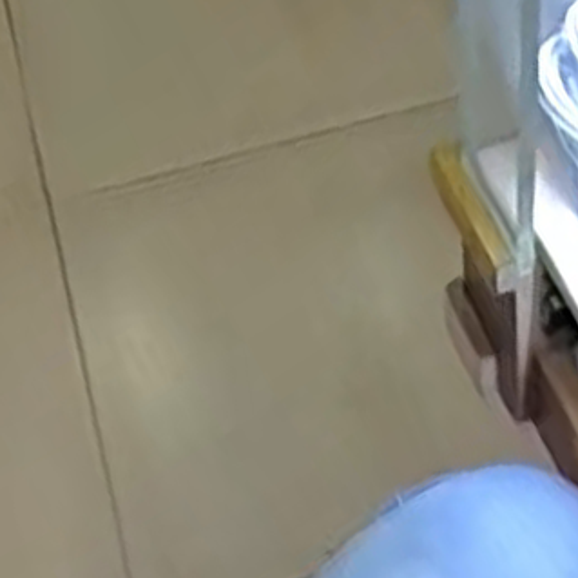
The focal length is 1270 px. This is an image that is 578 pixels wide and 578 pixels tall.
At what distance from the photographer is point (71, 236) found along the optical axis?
159.7cm

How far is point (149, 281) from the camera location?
1.592 m

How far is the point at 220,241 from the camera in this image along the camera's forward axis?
1578mm

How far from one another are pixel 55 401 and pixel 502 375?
3.547ft

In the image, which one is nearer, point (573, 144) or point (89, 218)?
point (573, 144)

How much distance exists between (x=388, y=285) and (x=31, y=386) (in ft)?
1.539

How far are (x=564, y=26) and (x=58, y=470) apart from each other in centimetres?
120.4

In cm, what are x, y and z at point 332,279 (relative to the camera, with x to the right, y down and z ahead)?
(5.2, -1.1, 152.8)

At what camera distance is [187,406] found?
1.553 m

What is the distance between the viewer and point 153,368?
157.6cm

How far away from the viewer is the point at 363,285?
4.976 feet

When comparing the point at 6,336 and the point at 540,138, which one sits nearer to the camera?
the point at 540,138

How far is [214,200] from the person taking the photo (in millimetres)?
1585

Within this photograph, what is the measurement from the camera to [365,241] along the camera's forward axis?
152.5cm

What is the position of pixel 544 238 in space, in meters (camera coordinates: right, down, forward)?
(0.110, -0.022, 0.542)

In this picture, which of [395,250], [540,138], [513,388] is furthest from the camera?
[395,250]

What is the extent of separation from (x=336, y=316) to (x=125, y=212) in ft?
0.975

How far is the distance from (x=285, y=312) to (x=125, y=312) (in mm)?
203

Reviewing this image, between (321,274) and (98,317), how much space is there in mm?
284

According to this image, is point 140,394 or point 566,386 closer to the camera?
point 566,386

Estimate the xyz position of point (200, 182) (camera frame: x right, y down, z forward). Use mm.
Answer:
(-108, -131, 1597)

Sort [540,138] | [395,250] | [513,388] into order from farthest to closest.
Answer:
1. [395,250]
2. [513,388]
3. [540,138]

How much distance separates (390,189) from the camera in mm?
1532
